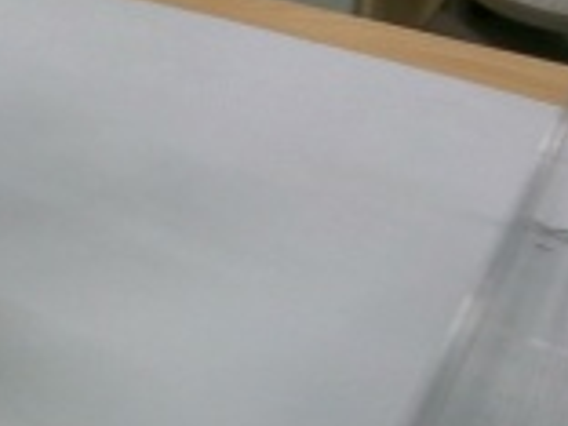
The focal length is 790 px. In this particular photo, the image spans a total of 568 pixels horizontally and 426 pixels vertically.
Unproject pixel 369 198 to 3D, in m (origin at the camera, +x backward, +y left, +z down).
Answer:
(-0.356, -0.037, -0.007)

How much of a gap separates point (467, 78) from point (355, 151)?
148 millimetres

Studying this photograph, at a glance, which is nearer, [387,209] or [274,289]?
[274,289]

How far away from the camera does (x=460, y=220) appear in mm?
347

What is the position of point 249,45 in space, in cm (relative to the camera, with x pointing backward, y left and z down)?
(-47.8, 2.2, -10.3)

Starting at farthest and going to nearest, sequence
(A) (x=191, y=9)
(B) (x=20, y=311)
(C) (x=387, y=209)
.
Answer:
1. (A) (x=191, y=9)
2. (C) (x=387, y=209)
3. (B) (x=20, y=311)

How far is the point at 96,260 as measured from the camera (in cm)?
31.4

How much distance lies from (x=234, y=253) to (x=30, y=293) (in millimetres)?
81

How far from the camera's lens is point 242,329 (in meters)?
0.289

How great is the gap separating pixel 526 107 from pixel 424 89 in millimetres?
54

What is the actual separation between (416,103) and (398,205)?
9.5 centimetres

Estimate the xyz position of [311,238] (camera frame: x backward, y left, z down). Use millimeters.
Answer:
(-332, -11, 10)

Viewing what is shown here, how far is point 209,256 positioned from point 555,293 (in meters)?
0.133

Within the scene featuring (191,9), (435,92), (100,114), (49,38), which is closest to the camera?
(100,114)

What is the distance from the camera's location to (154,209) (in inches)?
13.46

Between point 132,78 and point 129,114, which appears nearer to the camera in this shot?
point 129,114

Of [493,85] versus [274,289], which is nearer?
[274,289]

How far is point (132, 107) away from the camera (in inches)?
16.19

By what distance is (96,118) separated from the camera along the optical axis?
401 mm

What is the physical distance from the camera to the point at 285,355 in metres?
0.281

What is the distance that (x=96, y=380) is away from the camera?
0.266 meters

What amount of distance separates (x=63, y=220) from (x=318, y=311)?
0.116 m

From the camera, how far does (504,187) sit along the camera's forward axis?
1.208ft
